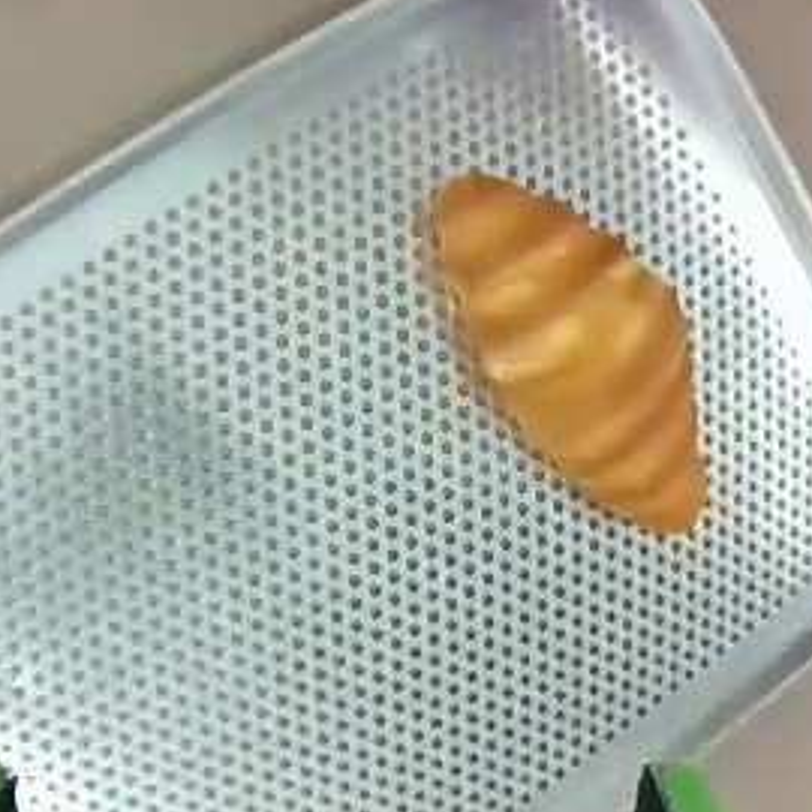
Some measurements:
Report the longest visible dimension of the croissant-shaped bread at [575, 332].
13.9 cm
How wide do my fingers need to spread to hold the croissant-shaped bread at [575, 332]?
6.9 cm
The croissant-shaped bread at [575, 332] — depth?
33.8 cm
